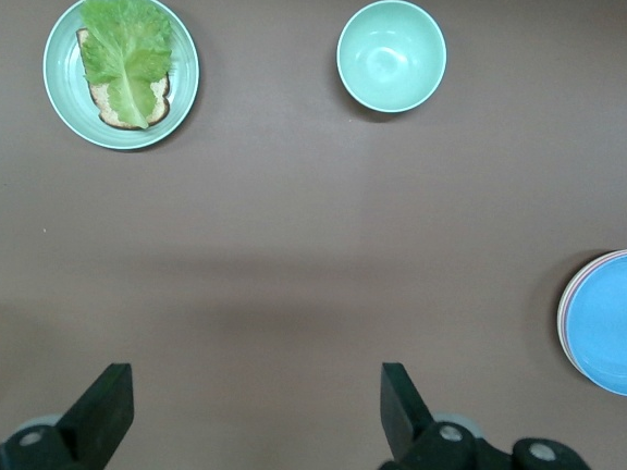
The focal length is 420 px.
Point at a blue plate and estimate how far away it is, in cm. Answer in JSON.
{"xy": [601, 322], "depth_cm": 59.2}
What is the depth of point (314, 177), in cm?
58.0
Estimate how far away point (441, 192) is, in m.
0.583
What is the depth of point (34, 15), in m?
0.558
